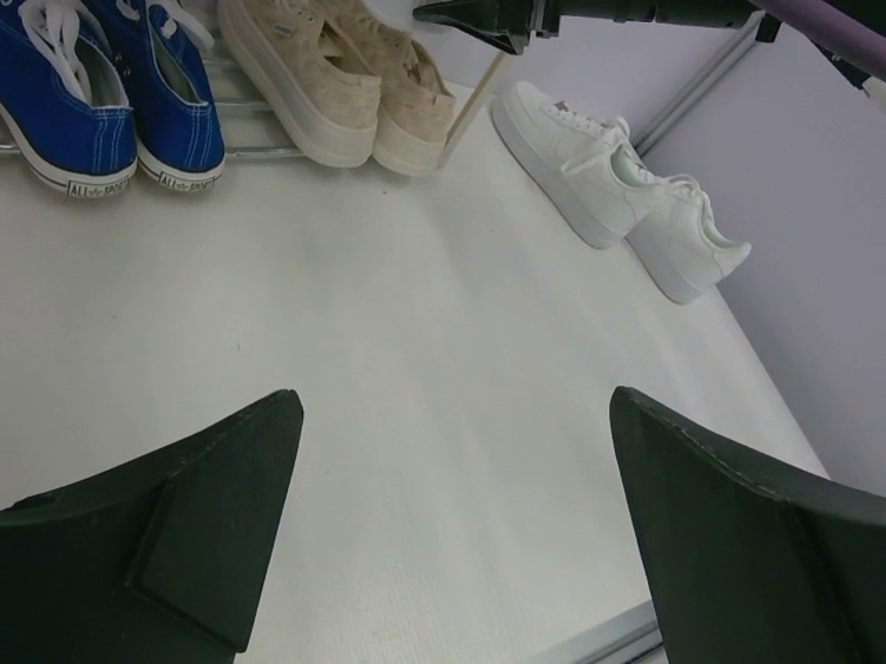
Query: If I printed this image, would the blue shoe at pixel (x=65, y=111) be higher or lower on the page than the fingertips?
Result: higher
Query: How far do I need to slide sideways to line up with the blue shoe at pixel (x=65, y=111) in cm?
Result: 25.2 centimeters left
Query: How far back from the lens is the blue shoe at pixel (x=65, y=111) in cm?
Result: approx. 34.6 centimeters
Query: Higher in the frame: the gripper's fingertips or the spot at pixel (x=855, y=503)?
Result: the gripper's fingertips
